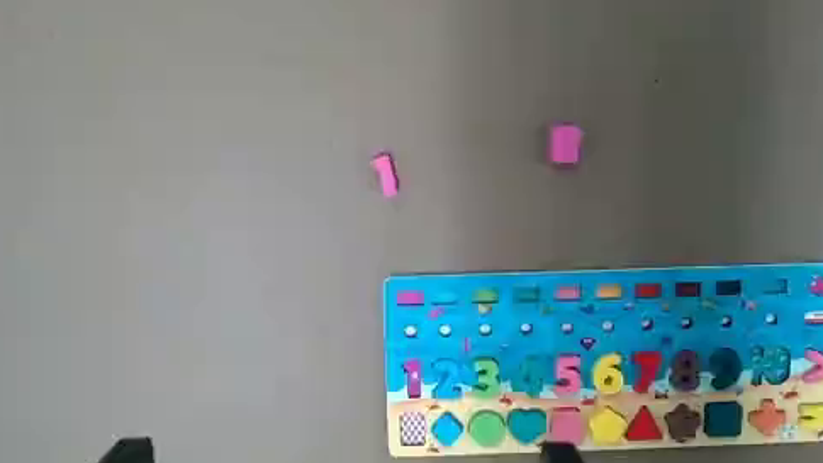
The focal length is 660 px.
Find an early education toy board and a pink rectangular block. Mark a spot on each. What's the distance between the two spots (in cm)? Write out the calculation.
Early education toy board: at (713, 355), depth ≈ 63.4 cm
Pink rectangular block: at (565, 136), depth ≈ 59.3 cm
Offset in the image plane ≈ 25.7 cm
Depth offset = 63.4 - 59.3 = 4.1 cm
Total distance = sqrt(offset in the image plane^2 + depth offset^2) = sqrt(25.7^2 + 4.1^2) = 26.0 cm
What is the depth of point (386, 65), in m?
0.595
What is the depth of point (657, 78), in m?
0.597
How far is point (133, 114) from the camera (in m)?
0.600
